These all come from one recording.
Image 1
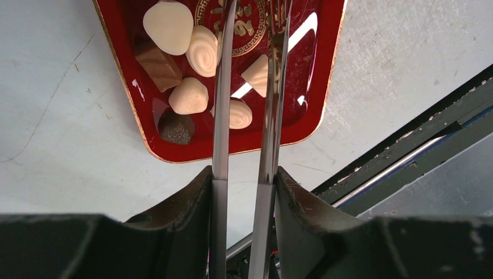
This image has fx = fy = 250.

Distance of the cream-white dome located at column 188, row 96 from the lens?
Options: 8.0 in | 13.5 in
8.0 in
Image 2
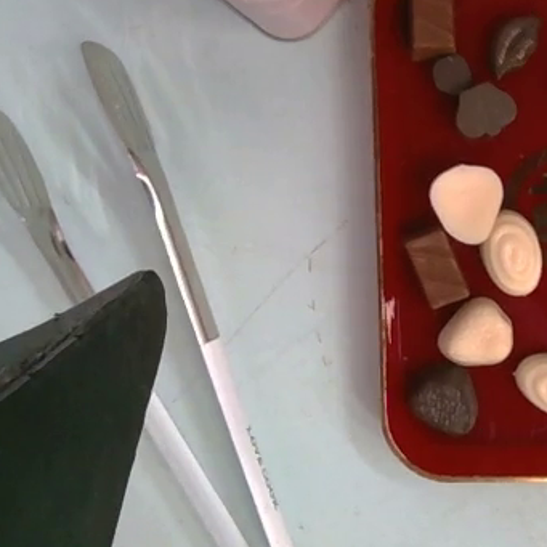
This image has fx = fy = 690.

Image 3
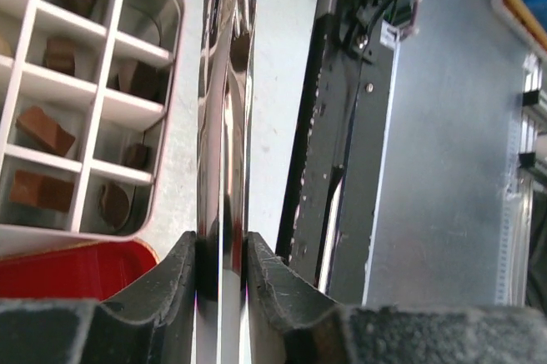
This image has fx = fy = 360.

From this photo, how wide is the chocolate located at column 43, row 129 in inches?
0.7 in.
